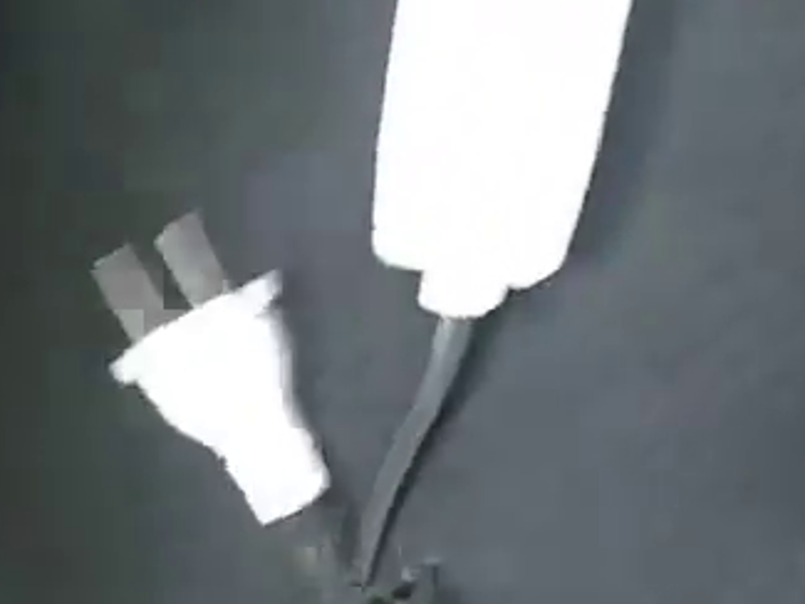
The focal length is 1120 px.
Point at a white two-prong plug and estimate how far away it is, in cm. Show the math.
Position in the image: (209, 362)
Endpoints: (171, 226), (235, 483)
Apparent span = sqrt((235 - 171)^2 + (483 - 226)^2) = 265 px
Real span ≈ 4.8 cm
Depth = focal length * real span / apparent span = 1120 * 4.8 / 265 = 20.3 cm
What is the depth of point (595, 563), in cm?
21.5
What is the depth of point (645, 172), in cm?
18.7
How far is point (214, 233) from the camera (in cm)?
19.3
